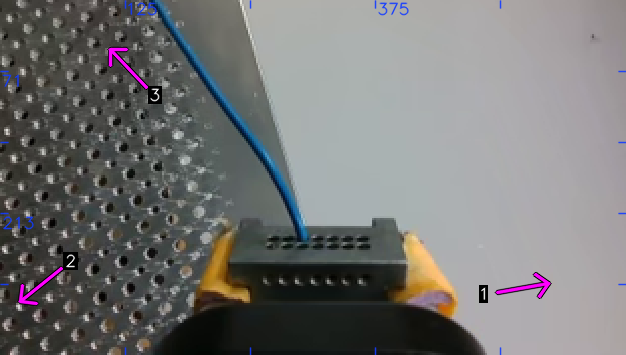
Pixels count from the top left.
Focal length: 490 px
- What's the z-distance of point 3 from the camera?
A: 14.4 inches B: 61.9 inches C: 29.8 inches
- A: 14.4 inches
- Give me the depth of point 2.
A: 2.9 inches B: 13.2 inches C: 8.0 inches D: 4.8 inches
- B: 13.2 inches
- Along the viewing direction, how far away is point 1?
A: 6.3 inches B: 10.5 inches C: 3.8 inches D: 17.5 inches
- D: 17.5 inches
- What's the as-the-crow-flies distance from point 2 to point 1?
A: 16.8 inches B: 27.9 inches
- A: 16.8 inches
